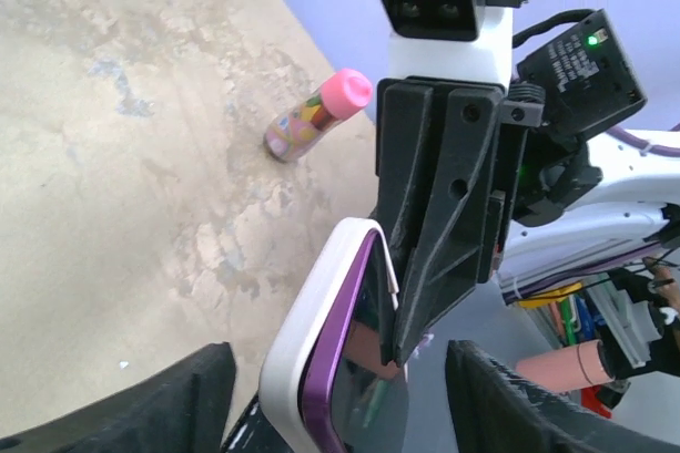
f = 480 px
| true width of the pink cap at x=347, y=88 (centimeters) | 5.0 |
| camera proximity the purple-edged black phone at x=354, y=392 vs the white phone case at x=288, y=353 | white phone case |
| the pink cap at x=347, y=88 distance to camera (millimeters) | 458 |
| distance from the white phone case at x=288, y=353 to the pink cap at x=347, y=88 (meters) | 0.385 |
